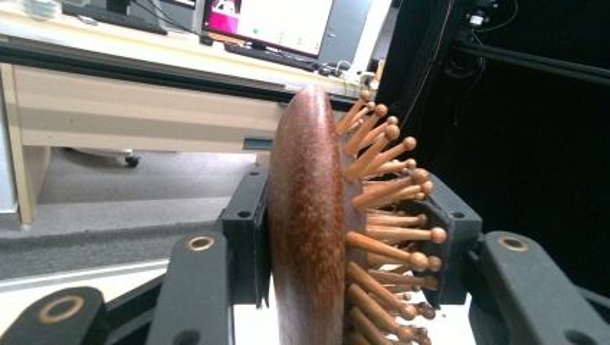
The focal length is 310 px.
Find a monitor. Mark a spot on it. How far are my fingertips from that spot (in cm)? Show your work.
Where the fingertips would meet: at (332, 193), depth ≈ 11.4 cm
Monitor: at (281, 25), depth ≈ 154.4 cm
Ahead = object depth − fingertip depth = 154.4 − 11.4 = 143.0 cm
Right of the fingertips ≈ -13.1 cm
Down from the fingertips ≈ -74.1 cm
Straight-line distance = √(ahead² + right² + down²) = √(143.0² + (-13.1)² + (-74.1)²) = 161.6 cm
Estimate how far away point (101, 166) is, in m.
1.607
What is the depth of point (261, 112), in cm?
138.8
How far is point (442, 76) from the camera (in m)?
1.294
